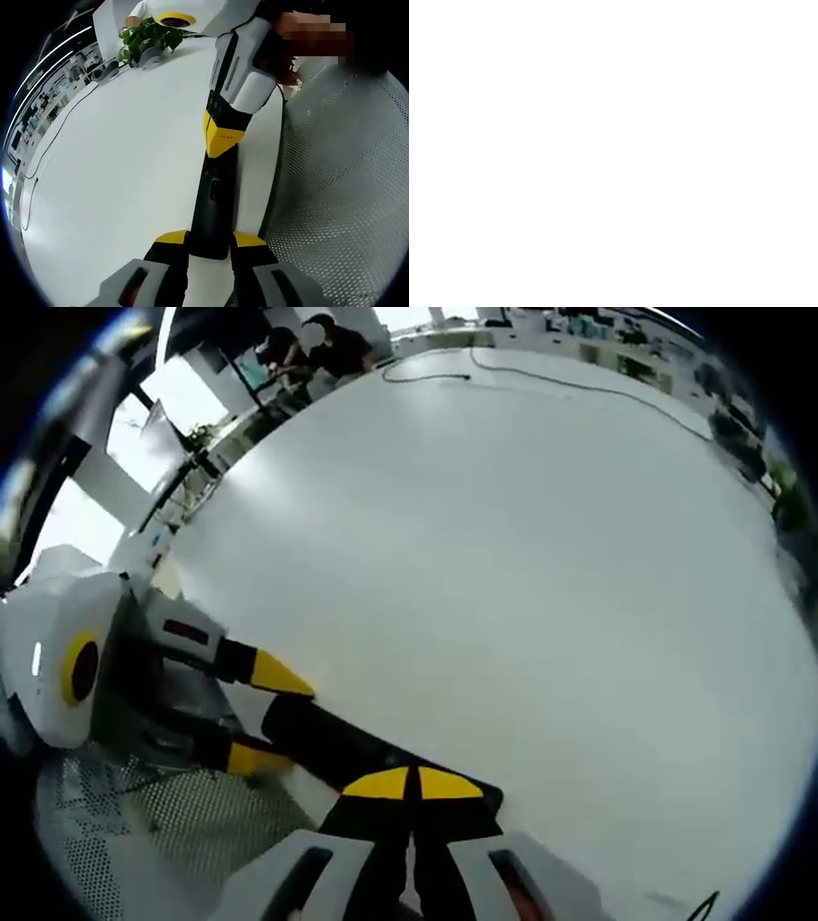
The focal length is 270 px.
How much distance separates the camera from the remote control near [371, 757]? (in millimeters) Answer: 132
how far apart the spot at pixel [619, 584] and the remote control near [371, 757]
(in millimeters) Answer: 183
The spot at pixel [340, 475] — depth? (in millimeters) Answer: 263
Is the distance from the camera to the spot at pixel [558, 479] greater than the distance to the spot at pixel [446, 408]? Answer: No.
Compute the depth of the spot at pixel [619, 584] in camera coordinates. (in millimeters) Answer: 133
